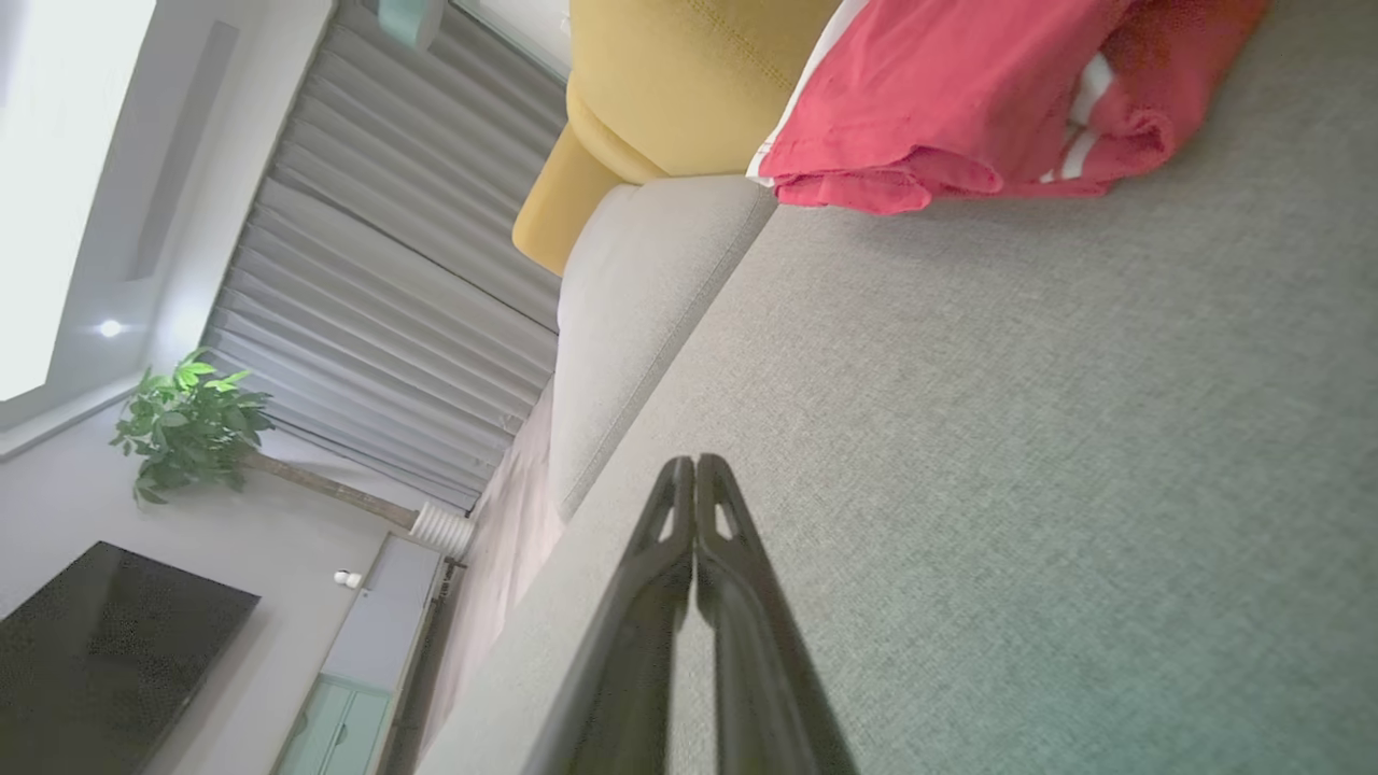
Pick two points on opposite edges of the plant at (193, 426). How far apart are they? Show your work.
True size ~ 84.7 cm
Edge pixels: (154, 502), (221, 375)
Size in pixels = sqrt((221 - 154)**2 + (502 - 375)**2) = 144 px
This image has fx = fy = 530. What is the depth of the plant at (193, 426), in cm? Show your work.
Distance = focal length * true size / size in pixels = 530 * 84.7 / 144 = 311.7 cm
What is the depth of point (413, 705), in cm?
267.4
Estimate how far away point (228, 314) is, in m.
3.458
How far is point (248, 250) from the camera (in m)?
3.334
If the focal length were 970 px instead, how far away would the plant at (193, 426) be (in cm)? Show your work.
Distance = focal length * true size / size in pixels = 970 * 84.7 / 144 = 570.5 cm
